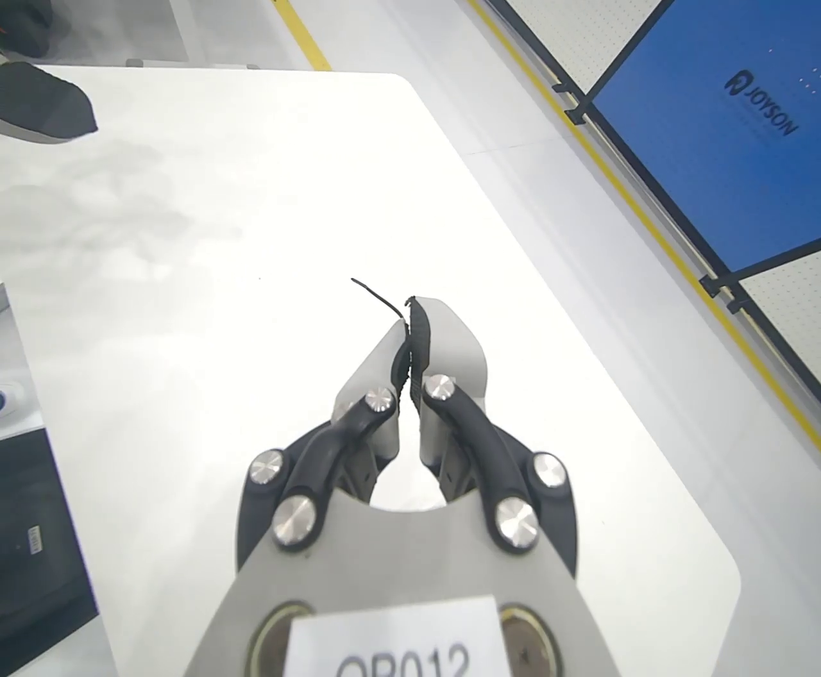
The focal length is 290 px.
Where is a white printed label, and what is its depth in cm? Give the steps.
Position in the image: (454, 638)
Endpoints: (290, 636), (502, 636)
Apparent size = 502 - 290 = 212 px
True size ≈ 3.2 cm
Distance from the camera = focal length × true size / apparent size = 290 × 3.2 / 212 = 4.4 cm
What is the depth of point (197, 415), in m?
0.265
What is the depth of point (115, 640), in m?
0.201
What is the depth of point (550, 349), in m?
0.424
